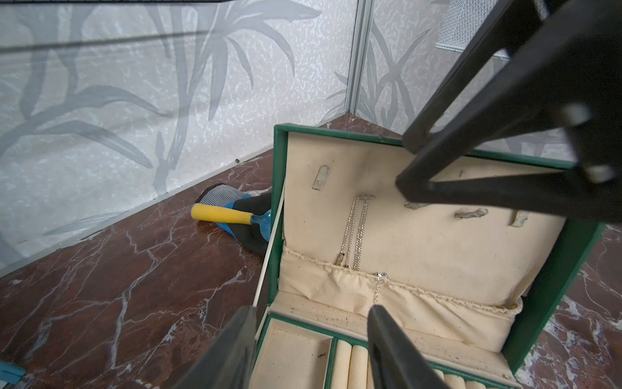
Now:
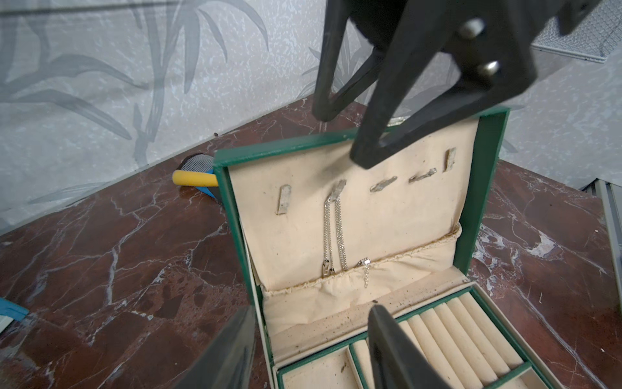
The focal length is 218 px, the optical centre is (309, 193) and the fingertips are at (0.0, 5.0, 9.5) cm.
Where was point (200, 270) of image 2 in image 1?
[215, 328]
